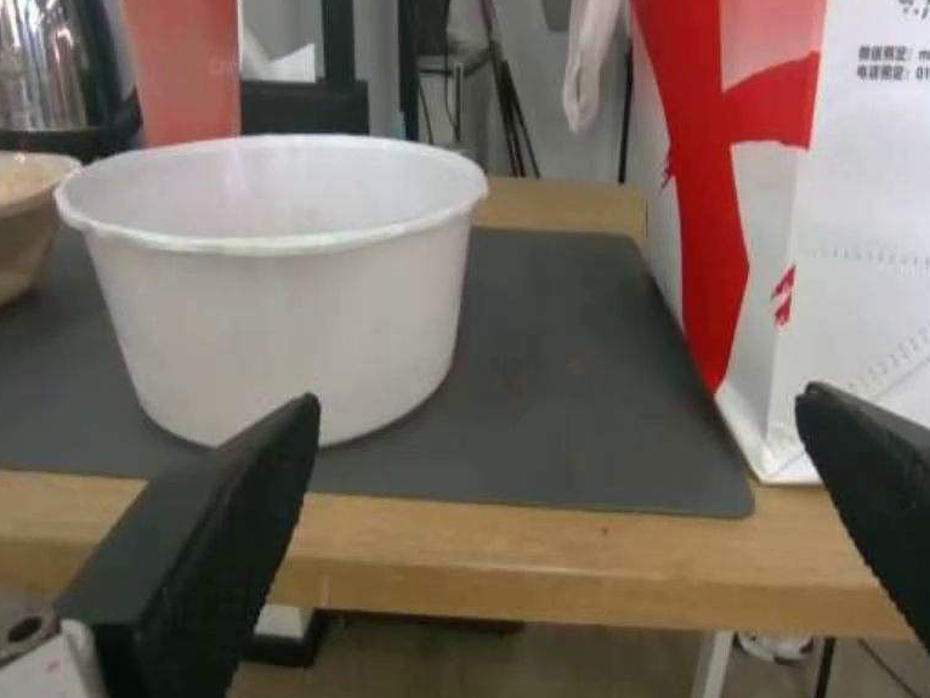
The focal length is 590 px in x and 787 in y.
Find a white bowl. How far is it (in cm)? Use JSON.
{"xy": [274, 267], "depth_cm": 25.7}
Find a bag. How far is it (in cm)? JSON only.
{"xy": [861, 140], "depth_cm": 26.9}
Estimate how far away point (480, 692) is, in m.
1.243
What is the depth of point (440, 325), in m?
0.336
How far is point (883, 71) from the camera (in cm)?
26.2
